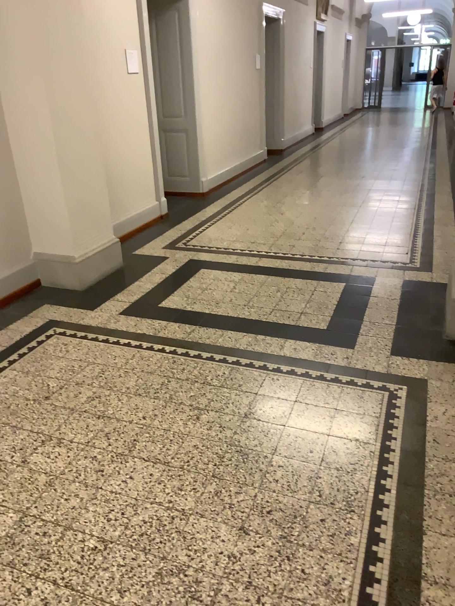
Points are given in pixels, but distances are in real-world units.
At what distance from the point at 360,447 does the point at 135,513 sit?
0.98 meters

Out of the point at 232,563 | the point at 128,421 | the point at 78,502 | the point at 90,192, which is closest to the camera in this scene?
the point at 232,563

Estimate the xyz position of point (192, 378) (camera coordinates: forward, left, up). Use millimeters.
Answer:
(2721, 197, -419)

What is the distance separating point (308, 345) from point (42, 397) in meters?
1.51

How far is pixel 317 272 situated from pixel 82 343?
77.0 inches

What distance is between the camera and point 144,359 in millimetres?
2916

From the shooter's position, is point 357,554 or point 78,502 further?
point 78,502

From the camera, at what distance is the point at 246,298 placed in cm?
368

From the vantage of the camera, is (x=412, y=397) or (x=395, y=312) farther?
(x=395, y=312)

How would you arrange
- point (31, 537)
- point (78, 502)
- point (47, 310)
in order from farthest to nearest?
point (47, 310) > point (78, 502) > point (31, 537)

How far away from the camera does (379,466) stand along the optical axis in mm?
2072

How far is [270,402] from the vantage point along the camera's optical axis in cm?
251

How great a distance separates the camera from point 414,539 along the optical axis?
68.4 inches

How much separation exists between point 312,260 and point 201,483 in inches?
106

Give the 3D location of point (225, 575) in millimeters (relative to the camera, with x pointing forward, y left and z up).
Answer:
(1643, 11, -895)

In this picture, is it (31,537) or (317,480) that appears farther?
(317,480)

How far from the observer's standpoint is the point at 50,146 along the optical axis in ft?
11.5

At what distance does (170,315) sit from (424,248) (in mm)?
2423

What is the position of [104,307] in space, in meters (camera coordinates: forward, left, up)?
(3.60, 0.89, -0.05)

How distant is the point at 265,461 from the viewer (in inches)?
83.6

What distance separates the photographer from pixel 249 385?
2650 millimetres

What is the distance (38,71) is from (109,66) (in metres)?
1.17

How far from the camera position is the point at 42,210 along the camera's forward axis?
3.74m
